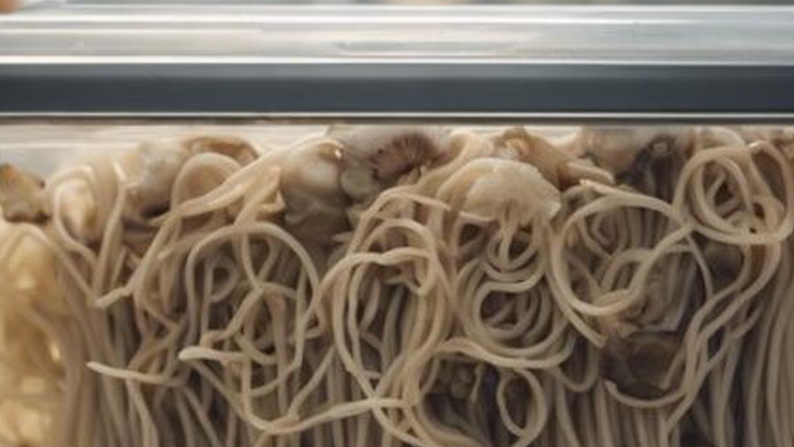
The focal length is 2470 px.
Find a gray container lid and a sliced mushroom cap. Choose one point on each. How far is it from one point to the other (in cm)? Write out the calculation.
Gray container lid: pixel (462, 71), depth ≈ 46.7 cm
Sliced mushroom cap: pixel (390, 147), depth ≈ 47.1 cm
Difference across the image ≈ 2.0 cm
Depth difference = 47.1 - 46.7 = 0.4 cm
Distance = √(difference across the image² + depth difference²) = √(2.0² + 0.4²) = 2.0 cm
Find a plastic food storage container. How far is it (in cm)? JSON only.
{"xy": [453, 332], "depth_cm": 47.6}
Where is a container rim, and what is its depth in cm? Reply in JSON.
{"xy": [461, 93], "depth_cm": 46.7}
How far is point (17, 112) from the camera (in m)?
0.47
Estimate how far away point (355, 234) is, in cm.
47.2
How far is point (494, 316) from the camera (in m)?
0.47
